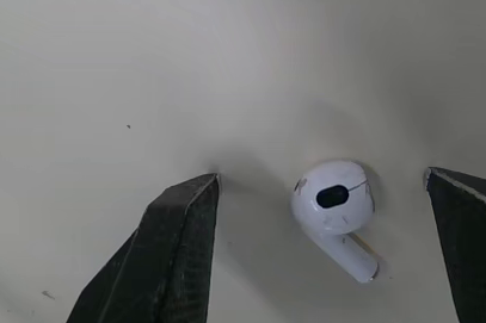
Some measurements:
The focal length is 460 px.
How wide does the hand have to open to take the white earbud at column 333, row 204? 1.5 centimetres or so.
What's the camera's distance to the white earbud at column 333, row 204? Around 9.8 centimetres.
